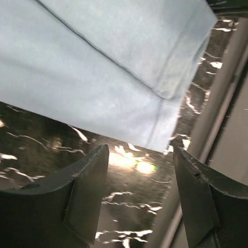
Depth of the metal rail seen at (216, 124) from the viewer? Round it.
Maybe 10 inches.
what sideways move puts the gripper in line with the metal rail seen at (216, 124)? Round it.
Just about 4 inches to the right.
